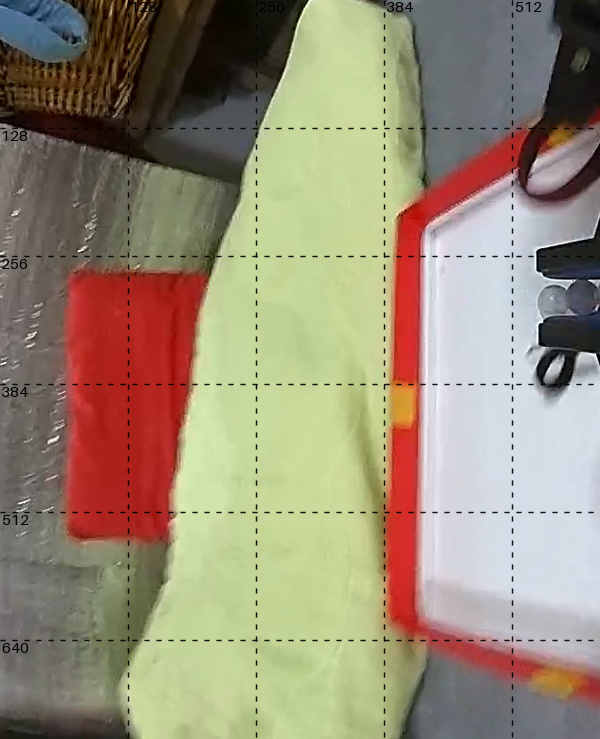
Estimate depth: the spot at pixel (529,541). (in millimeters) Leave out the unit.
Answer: 263
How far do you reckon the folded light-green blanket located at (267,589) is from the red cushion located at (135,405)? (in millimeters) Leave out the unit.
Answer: 513
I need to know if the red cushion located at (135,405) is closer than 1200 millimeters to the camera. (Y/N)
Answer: Y
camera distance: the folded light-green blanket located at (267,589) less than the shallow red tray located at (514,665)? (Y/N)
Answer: N
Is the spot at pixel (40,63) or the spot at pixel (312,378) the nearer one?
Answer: spot at pixel (312,378)
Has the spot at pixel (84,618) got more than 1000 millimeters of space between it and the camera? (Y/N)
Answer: N
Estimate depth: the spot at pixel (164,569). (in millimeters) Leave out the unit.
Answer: 881
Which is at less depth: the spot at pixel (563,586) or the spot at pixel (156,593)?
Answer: spot at pixel (563,586)
